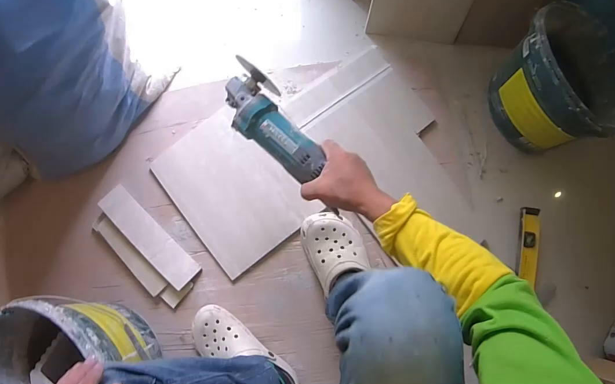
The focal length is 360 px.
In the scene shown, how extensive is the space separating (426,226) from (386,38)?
2.081 ft

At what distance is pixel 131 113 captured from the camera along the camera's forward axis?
759mm

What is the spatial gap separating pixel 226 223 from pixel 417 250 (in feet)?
1.508

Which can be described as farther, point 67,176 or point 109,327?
point 67,176

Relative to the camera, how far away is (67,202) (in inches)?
29.70

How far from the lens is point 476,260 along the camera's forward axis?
1.210 feet

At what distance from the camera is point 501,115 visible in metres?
0.807

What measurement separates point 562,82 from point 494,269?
1.521 ft

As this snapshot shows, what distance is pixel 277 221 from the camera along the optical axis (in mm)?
766

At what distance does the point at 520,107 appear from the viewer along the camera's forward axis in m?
0.710

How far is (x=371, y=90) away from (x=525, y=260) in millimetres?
571

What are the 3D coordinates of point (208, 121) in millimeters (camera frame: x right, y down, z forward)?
(-228, -168, 806)

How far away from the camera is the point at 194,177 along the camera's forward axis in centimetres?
77.4

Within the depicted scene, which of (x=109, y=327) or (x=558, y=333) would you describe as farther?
(x=109, y=327)

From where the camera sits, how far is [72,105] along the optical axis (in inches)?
22.49

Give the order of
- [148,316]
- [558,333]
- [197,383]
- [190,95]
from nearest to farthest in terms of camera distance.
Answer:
[558,333] → [197,383] → [148,316] → [190,95]

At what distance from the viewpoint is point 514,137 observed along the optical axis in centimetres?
80.9

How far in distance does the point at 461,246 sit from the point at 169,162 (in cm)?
64.5

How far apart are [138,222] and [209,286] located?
0.216 m

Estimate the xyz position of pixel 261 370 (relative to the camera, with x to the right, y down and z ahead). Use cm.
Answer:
(-7.7, 31.4, 57.2)

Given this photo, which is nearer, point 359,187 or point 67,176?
point 359,187

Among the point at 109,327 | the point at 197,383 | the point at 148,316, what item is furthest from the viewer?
the point at 148,316

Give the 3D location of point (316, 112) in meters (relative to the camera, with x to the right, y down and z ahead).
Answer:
(0.022, -0.182, 0.803)
